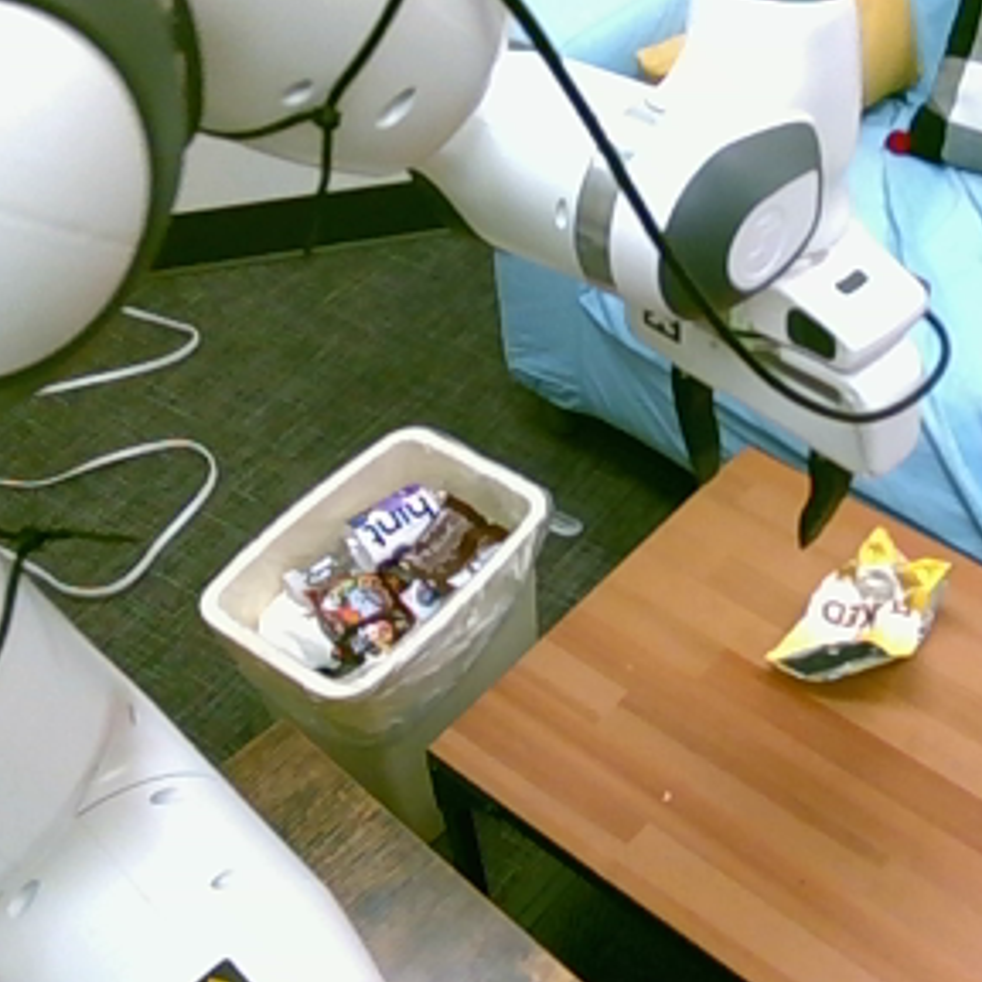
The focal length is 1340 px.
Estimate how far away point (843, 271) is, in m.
0.695
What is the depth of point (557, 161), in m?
0.601
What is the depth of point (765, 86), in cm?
59.5
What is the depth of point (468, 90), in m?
0.410
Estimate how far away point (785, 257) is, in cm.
62.4
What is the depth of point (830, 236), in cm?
68.3
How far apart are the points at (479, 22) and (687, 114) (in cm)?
20.1
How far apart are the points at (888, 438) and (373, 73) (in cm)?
40.5
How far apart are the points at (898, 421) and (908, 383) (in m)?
0.021
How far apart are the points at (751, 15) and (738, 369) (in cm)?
22.6
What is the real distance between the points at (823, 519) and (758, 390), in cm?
10.0
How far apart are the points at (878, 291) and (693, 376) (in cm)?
16.2
